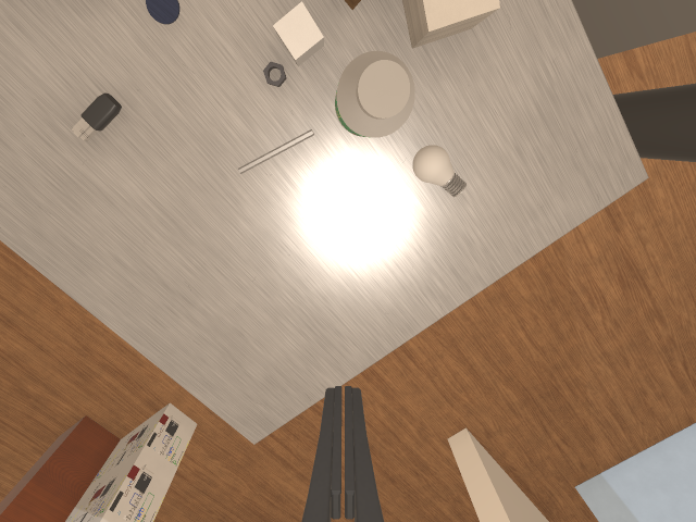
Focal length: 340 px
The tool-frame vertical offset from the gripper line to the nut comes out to 11 cm up.
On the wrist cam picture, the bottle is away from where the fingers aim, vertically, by 8 cm up.
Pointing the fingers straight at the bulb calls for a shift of 8 cm to the right and 4 cm up.
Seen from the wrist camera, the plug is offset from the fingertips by 20 cm to the left.
